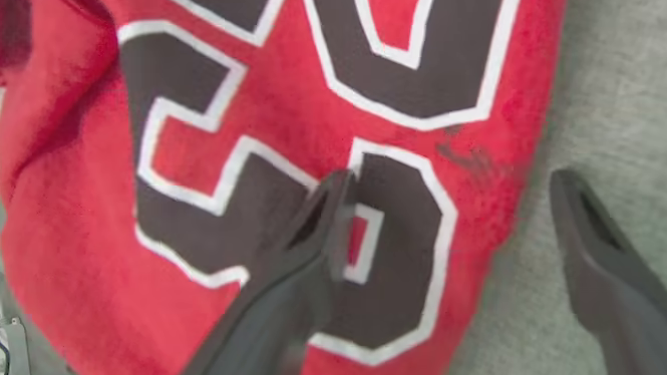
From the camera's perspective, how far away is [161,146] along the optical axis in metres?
0.112

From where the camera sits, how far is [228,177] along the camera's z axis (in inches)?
4.34

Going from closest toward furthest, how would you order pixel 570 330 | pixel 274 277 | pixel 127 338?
pixel 274 277 → pixel 570 330 → pixel 127 338

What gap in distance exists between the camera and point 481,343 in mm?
121

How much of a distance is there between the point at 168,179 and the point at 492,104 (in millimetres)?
69

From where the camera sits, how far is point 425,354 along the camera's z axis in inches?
4.06

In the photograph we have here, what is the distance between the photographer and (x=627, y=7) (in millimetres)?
90

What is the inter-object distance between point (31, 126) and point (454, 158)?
0.402ft

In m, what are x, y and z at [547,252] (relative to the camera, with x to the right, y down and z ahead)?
(0.048, 0.015, 0.107)

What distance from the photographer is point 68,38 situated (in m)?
0.143

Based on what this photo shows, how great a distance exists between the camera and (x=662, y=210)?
90mm

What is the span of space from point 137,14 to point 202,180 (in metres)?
0.040

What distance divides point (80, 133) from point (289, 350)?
10.7 centimetres

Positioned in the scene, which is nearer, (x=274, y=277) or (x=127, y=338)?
(x=274, y=277)

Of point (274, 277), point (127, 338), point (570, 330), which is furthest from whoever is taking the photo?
point (127, 338)

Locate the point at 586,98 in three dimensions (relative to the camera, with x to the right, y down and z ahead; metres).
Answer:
(0.054, -0.019, 0.097)

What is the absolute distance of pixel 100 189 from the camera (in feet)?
0.492

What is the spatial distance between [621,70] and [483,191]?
0.039 metres

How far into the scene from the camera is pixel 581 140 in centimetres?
9.9

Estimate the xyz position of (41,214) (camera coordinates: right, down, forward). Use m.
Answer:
(-0.077, 0.007, 0.152)

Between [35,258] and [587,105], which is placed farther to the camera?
[35,258]

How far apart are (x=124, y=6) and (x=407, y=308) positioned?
0.090m

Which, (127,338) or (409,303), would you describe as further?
(127,338)
